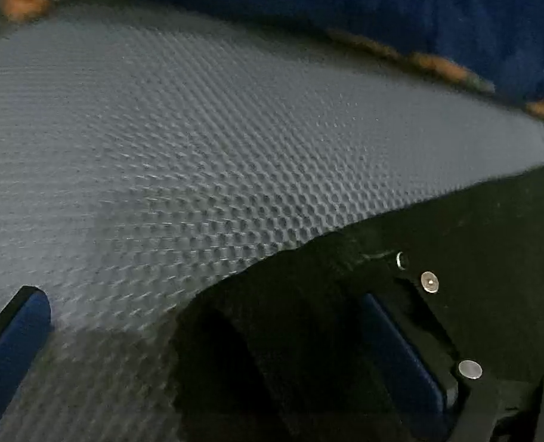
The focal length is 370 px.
Along the camera's viewing axis, pixel (x=351, y=180) is 177mm out.
From where the picture was taken, pixel (x=340, y=310) is about 122mm away.
From the viewpoint of this photo, pixel (x=4, y=360) is 70mm away.
